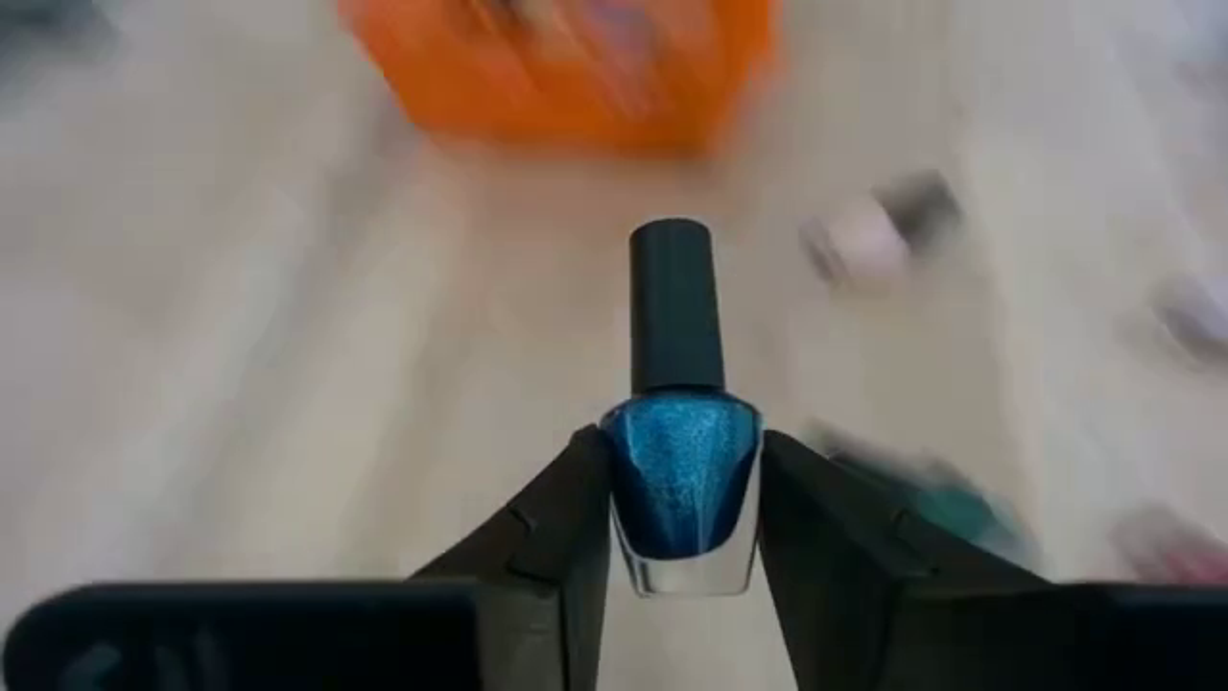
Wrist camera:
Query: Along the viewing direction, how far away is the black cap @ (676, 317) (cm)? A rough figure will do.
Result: 10 cm
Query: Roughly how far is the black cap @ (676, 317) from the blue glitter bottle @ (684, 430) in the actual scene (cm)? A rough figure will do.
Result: 2 cm
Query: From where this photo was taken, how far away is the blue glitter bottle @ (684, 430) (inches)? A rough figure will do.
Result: 4 in
